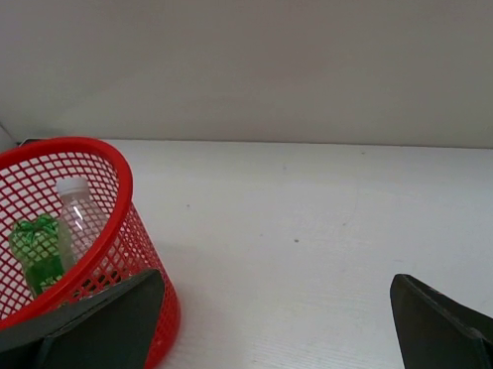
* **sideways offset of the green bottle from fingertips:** 0.278 m to the left
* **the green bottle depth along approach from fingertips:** 0.183 m
